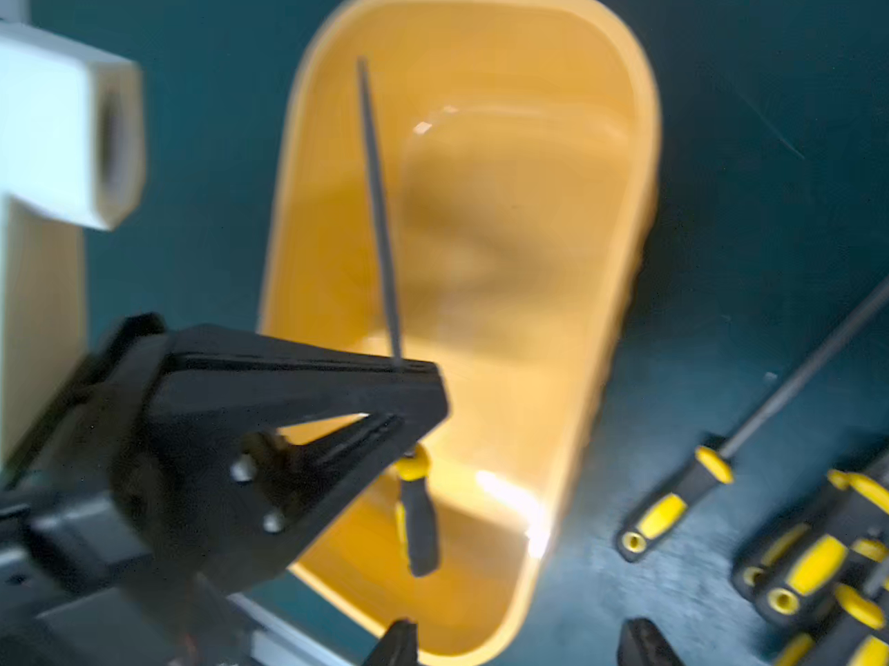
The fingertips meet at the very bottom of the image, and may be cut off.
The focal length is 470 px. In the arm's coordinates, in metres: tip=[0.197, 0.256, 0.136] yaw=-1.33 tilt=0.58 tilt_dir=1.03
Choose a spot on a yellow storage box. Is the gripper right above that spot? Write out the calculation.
Yellow storage box: pixel (549, 199)
Where the gripper would land: (621, 488)
Gap right in the picture ≈ -0.038 m
Gap up in the picture ≈ 0.131 m
Picture right, in the arm's axes = (cos(yaw), sin(yaw)) = (cos(-1.33), sin(-1.33)) = (0.238, -0.971)
Picture up, in the arm's axes = (-sin(yaw), cos(yaw)) = (0.971, 0.238)
Move = gap right × picture right + gap up × picture up = -0.038 × (0.238, -0.971) + 0.131 × (0.971, 0.238) = (0.118, 0.068) m
Goal = tip + move = (0.197, 0.256) + (0.118, 0.068) = (0.315, 0.324) m
Distance to move = √(0.118² + 0.068²) = 0.136 m
Lined up (within 0.02 m)? 0.136 ≥ 0.02, so no
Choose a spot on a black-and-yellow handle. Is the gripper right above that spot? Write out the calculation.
Black-and-yellow handle: pixel (416, 522)
Where the gripper would land: (621, 488)
Gap right in the picture ≈ -0.061 m
Gap up in the picture ≈ 0.000 m
Picture right, in the arm's axes = (cos(yaw), sin(yaw)) = (cos(-1.33), sin(-1.33)) = (0.238, -0.971)
Picture up, in the arm's axes = (-sin(yaw), cos(yaw)) = (0.971, 0.238)
Move = gap right × picture right + gap up × picture up = -0.061 × (0.238, -0.971) + 0.000 × (0.971, 0.238) = (-0.015, 0.059) m
Goal = tip + move = (0.197, 0.256) + (-0.015, 0.059) = (0.182, 0.315) m
Distance to move = √((-0.015)² + 0.059²) = 0.061 m
Lined up (within 0.02 m)? 0.061 ≥ 0.02, so no
